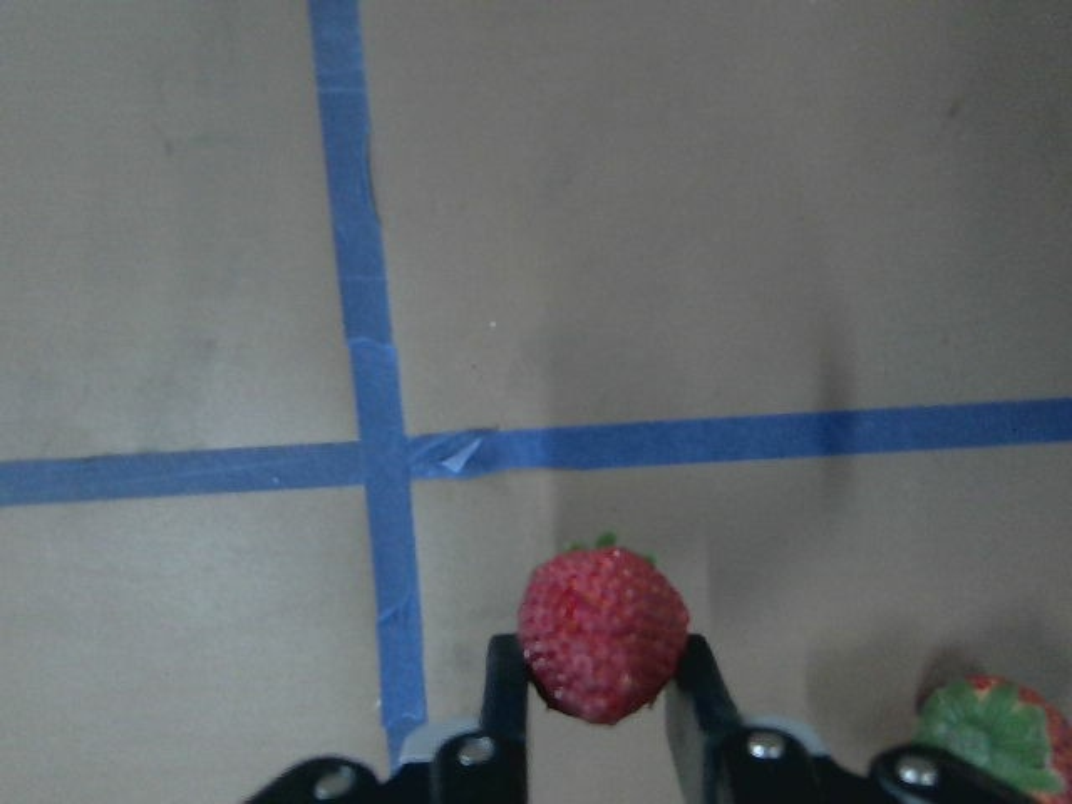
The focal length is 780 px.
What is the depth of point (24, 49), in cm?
15.5
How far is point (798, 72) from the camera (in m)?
0.157
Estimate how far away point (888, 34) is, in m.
0.156
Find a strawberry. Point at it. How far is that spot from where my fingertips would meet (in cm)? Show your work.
Where the fingertips would meet: at (597, 684), depth ≈ 16.0 cm
Strawberry: at (600, 618), depth ≈ 14.0 cm
Ahead = object depth - fingertip depth = 14.0 - 16.0 = -2.0 cm
Right of the fingertips ≈ -0.1 cm
Down from the fingertips ≈ -1.9 cm
Distance = √(ahead² + right² + down²) = √((-2.0)² + (-0.1)² + (-1.9)²) = 2.8 cm
